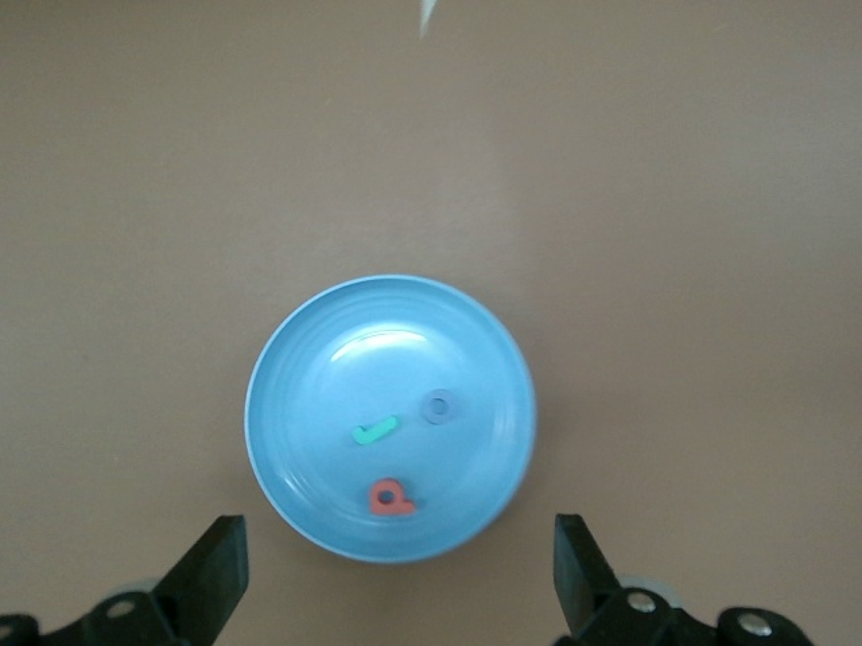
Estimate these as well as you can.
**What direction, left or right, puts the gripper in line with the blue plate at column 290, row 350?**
Left.

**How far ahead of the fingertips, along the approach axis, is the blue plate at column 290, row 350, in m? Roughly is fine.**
The blue plate at column 290, row 350 is 0.20 m ahead.

